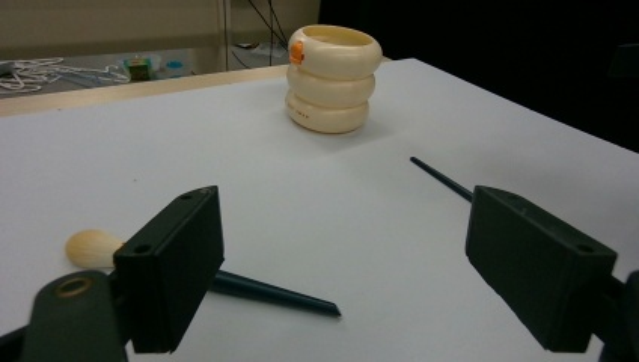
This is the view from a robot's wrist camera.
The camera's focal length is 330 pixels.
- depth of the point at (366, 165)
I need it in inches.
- 13.4 inches.
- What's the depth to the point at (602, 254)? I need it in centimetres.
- 6.5 centimetres.
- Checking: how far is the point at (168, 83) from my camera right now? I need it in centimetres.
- 48.0 centimetres.
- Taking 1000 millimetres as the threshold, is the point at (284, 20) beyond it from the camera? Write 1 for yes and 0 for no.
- 1
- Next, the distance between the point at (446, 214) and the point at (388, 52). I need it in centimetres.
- 126.6 centimetres.
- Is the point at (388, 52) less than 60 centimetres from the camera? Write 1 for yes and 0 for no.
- 0
